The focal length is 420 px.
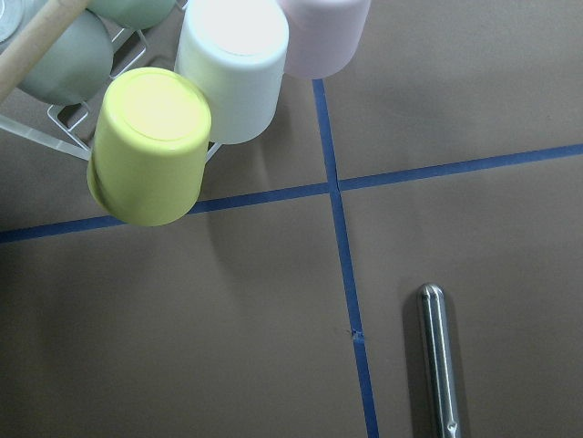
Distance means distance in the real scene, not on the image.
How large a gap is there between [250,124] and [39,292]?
0.815ft

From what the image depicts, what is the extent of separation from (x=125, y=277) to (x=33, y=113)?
0.547 ft

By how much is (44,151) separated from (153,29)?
145mm

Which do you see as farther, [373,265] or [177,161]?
[373,265]

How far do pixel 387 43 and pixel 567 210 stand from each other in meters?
0.22

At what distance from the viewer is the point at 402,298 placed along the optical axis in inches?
14.85

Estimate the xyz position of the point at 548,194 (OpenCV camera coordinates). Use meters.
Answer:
(0.233, -0.024, 0.383)

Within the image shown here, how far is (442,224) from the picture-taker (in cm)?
38.0

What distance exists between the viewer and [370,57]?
1.257 ft

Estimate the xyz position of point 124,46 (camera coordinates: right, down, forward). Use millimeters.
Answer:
(-149, -155, 376)

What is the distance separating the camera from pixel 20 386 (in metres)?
0.37

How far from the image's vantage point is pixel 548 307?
38.0 cm

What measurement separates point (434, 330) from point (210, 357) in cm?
19.5

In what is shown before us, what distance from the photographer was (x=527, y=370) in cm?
37.8

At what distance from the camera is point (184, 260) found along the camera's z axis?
1.226ft

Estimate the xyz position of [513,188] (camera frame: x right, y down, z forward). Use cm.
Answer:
(20.0, -3.0, 38.3)

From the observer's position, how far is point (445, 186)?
1.251 feet

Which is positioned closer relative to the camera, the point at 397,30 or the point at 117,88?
the point at 117,88

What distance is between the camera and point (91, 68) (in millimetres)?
289

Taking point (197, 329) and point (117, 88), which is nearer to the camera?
point (117, 88)

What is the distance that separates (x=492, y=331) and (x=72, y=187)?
394 millimetres
